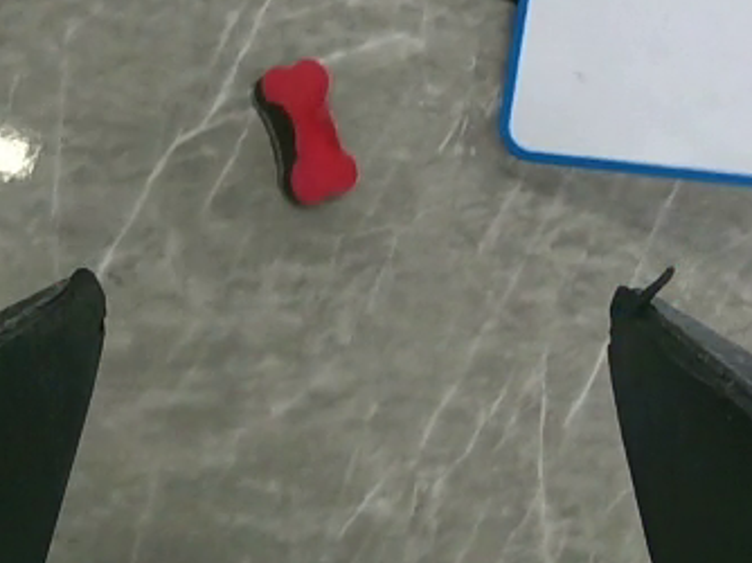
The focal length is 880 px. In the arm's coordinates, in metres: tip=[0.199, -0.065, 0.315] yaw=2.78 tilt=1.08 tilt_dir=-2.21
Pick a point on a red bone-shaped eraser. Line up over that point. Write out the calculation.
Red bone-shaped eraser: pixel (314, 167)
Where the gripper would land: (90, 309)
Error right in the image ~ 0.104 m
Error up in the image ~ 0.075 m
Image right, in the arm's axes = (cos(yaw), sin(yaw)) = (cos(2.78), sin(2.78)) = (-0.935, 0.354)
Image up, in the arm's axes = (-sin(yaw), cos(yaw)) = (-0.354, -0.935)
Move = error right * image right + error up * image up = 0.104 * (-0.935, 0.354) + 0.075 * (-0.354, -0.935) = (-0.124, -0.033) m
Goal = tip + move = (0.199, -0.065) + (-0.124, -0.033) = (0.075, -0.098) m
Length of the move = sqrt((-0.124)**2 + (-0.033)**2) = 0.128 m
Lined up before moving (within 0.02 m)? 0.128 >= 0.02, so no
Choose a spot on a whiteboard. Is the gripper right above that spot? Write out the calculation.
Whiteboard: pixel (714, 28)
Where the gripper would land: (90, 309)
Error right in the image ~ 0.310 m
Error up in the image ~ 0.159 m
Image right, in the arm's axes = (cos(yaw), sin(yaw)) = (cos(2.78), sin(2.78)) = (-0.935, 0.354)
Image up, in the arm's axes = (-sin(yaw), cos(yaw)) = (-0.354, -0.935)
Move = error right * image right + error up * image up = 0.310 * (-0.935, 0.354) + 0.159 * (-0.354, -0.935) = (-0.346, -0.039) m
Goal = tip + move = (0.199, -0.065) + (-0.346, -0.039) = (-0.147, -0.104) m
Length of the move = sqrt((-0.346)**2 + (-0.039)**2) = 0.348 m
Lined up (within 0.02 m)? 0.348 >= 0.02, so no
